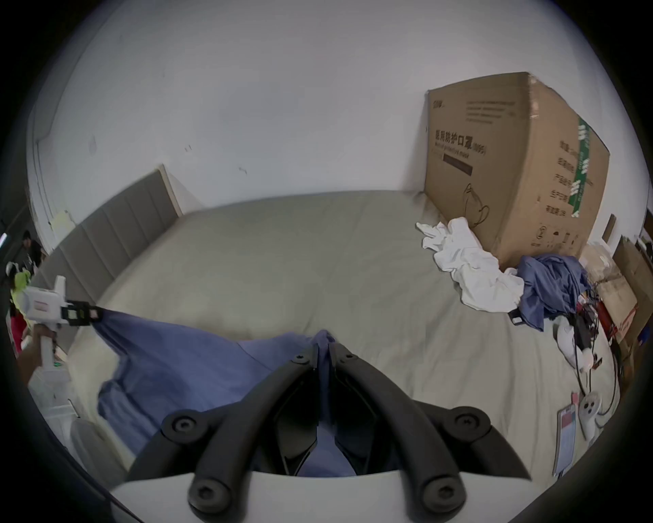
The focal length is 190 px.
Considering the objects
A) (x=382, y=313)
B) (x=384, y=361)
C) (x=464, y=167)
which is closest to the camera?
(x=384, y=361)

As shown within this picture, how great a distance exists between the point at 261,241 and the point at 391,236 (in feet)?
1.35

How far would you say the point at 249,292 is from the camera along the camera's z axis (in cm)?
43.8

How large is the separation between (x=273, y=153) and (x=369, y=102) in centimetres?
51.3

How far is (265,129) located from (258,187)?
1.038ft

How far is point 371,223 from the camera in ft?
2.06

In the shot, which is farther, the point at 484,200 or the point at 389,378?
the point at 484,200

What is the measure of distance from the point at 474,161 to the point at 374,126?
0.49m

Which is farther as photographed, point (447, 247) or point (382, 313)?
point (447, 247)

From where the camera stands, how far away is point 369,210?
27.83 inches

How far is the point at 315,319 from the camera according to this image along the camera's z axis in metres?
0.36

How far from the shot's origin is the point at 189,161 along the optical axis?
33.78 inches

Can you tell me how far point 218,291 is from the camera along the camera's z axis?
449 millimetres

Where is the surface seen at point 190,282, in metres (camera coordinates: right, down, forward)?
(-0.410, 0.060, 0.489)

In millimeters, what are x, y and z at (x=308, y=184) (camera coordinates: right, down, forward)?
(-92, -392, 923)

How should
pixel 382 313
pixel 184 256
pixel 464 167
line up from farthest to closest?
pixel 184 256 > pixel 464 167 > pixel 382 313

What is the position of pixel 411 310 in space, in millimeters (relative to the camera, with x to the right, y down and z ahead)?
(167, 95, 352)

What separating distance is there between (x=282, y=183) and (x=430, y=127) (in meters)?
0.77

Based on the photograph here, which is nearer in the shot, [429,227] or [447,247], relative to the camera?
[447,247]

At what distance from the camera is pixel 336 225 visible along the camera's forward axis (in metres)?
0.64

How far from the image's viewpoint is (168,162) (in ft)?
2.80

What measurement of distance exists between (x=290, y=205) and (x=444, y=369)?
0.80 meters

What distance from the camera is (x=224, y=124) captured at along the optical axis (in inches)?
28.74
